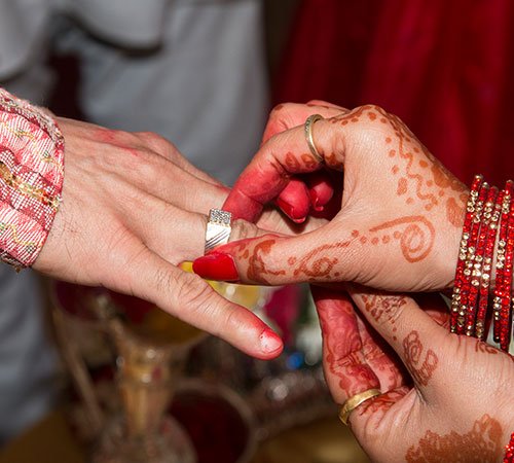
depth of the gold ring at (309, 135): 52.7 cm
camera depth of the surface at (108, 261): 52.9 cm
distance camera to the red bangle at (463, 251): 50.6 cm
the surface at (350, 352) distance to camera: 55.6 cm
camera range to the surface at (103, 215): 53.9 cm
estimated depth of the surface at (483, 358): 49.9 cm
3D distance between the red bangle at (463, 251) and the gold ring at (309, 135): 8.2 cm
